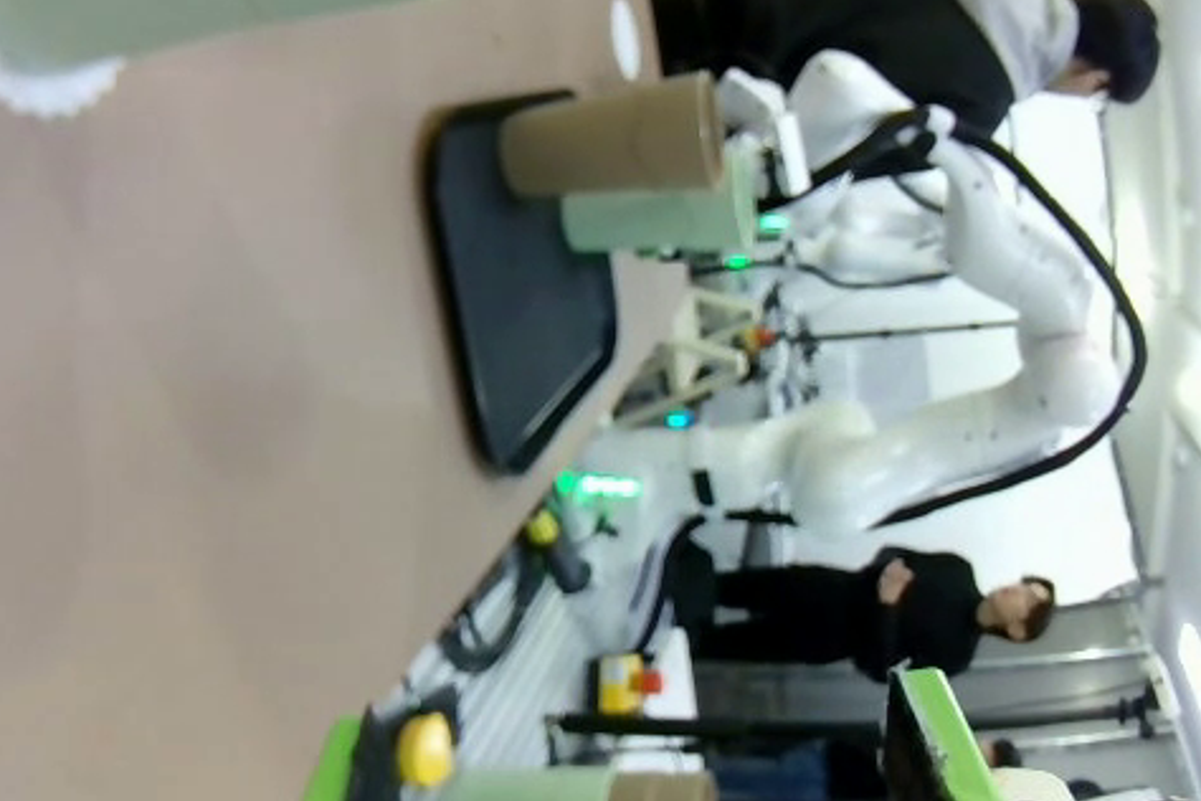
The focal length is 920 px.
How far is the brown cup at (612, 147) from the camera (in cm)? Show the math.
Actual size ≈ 6.0 cm
Edge pixels: (604, 98), (619, 188)
Apparent size = √((619 − 604)² + (188 − 98)²) = 91 px
Depth = focal length × actual size ÷ apparent size = 920 × 6.0 ÷ 91 = 60.7 cm
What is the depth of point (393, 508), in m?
0.532
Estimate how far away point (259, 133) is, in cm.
42.7
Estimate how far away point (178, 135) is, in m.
0.372
